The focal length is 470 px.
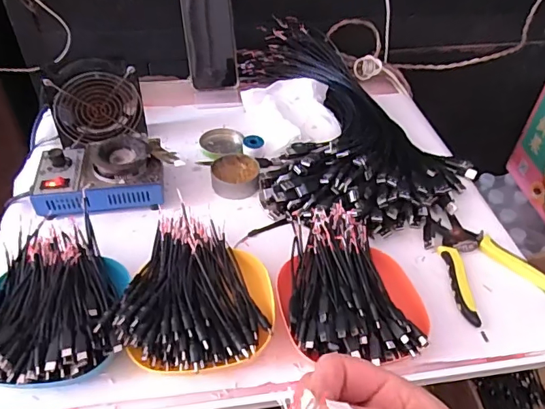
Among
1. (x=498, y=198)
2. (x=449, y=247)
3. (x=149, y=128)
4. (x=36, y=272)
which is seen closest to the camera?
(x=36, y=272)

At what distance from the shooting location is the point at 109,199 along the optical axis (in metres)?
0.563

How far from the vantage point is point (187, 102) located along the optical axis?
0.755 m

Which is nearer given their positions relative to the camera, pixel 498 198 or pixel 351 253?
pixel 351 253

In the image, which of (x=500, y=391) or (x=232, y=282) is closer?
(x=232, y=282)

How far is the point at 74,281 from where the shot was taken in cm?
45.6

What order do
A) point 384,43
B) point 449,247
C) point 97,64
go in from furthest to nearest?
1. point 384,43
2. point 97,64
3. point 449,247

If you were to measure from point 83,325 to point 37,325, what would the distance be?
0.041 meters

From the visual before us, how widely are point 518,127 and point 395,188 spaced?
0.602 metres

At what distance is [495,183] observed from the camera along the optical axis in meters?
1.080

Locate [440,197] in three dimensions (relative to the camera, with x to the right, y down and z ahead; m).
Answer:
(0.211, -0.009, 0.594)

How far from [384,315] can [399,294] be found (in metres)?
0.055

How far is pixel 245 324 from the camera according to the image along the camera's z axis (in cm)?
44.0

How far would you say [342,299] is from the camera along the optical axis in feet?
1.445

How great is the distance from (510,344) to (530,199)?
671mm

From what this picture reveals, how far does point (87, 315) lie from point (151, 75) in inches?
20.05

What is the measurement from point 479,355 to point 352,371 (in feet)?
0.893

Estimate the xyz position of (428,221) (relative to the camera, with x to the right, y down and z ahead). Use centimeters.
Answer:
(18.6, 2.1, 56.3)

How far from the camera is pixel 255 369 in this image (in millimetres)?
434

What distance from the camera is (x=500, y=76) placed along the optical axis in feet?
3.135

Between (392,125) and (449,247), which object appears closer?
(449,247)

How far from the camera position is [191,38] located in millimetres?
740

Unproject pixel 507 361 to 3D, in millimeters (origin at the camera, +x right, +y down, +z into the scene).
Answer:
(227, 152, 457)
